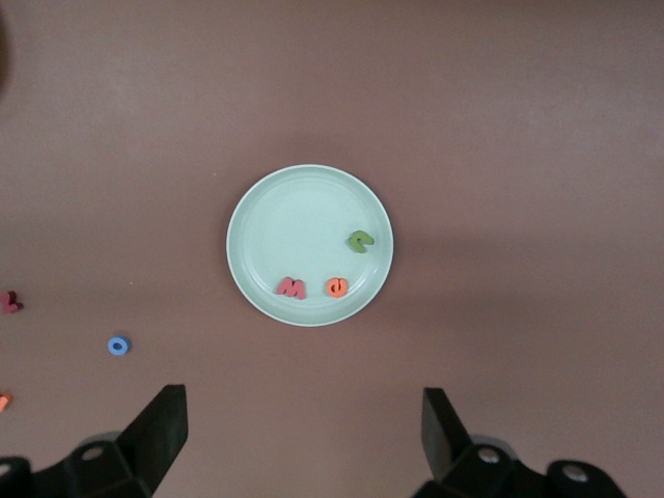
Query: For alignment with the green plate @ column 292, row 222, would you move the gripper left or right?
Result: That's left.
Query: Which direction along the image's vertical axis must the gripper shift to point at the green plate @ column 292, row 222?
Result: Up.
Query: Along the approach axis only, how far from the fingertips to the green plate @ column 292, row 222, in mm? A rough figure will do.
Result: Looks like 335 mm.
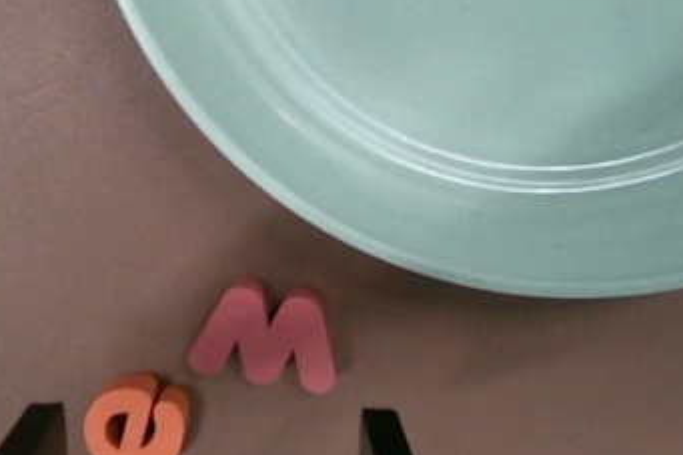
Query: Which direction along the image's vertical axis must the gripper shift to point at the green plate @ column 225, row 123?
Result: Up.
